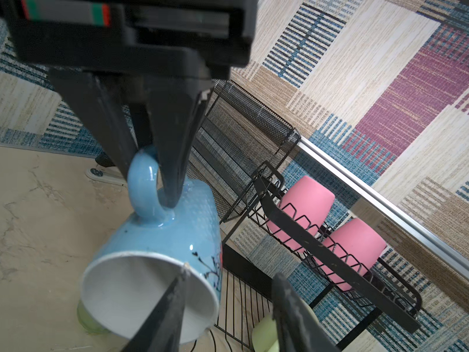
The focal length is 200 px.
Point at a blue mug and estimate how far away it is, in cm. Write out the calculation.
Position in the image: (164, 237)
Endpoints: (114, 232), (220, 278)
Size in pixels = √((220 − 114)² + (278 − 232)²) = 116 px
Real size ≈ 6.9 cm
Distance = focal length × real size ÷ size in pixels = 200 × 6.9 ÷ 116 = 11.9 cm
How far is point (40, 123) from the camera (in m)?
0.465
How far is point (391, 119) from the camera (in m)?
0.544
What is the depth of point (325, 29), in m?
0.612
